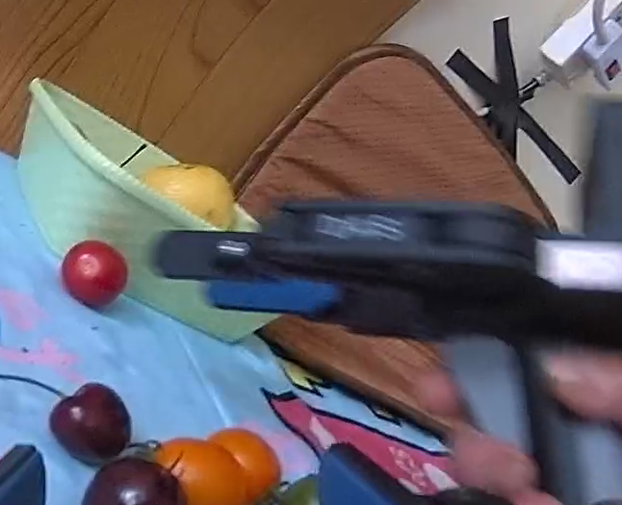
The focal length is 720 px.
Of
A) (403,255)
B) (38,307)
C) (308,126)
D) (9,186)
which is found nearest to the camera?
(403,255)

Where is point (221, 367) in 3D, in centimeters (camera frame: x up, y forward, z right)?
(-5.8, 35.3, -4.4)

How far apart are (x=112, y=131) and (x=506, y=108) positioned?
359mm

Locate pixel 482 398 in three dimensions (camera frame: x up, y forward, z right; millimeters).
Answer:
(-44, 214, 54)

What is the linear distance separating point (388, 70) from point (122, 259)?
29.8 centimetres

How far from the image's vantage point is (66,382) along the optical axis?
0.784 feet

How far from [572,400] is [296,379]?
246 millimetres

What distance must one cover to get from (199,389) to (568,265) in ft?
0.586

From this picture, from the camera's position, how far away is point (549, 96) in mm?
651

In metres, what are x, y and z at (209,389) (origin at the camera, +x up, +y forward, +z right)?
(-0.062, 0.321, -0.046)

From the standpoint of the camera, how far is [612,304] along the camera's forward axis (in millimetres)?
197

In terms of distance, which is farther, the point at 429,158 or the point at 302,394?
the point at 429,158

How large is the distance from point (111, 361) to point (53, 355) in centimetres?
3.3

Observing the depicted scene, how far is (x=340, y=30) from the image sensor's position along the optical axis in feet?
1.693

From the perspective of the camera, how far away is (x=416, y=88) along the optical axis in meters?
0.563

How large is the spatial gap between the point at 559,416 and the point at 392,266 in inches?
2.66

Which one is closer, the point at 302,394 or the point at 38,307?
the point at 38,307

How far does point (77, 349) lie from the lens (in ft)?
0.864

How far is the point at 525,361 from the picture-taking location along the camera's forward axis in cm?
21.1

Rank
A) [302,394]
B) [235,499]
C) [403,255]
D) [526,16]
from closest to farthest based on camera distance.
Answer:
[403,255], [235,499], [302,394], [526,16]

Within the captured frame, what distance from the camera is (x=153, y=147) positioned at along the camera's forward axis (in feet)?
1.545

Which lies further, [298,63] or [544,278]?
[298,63]

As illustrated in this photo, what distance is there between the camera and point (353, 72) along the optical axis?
0.537 metres
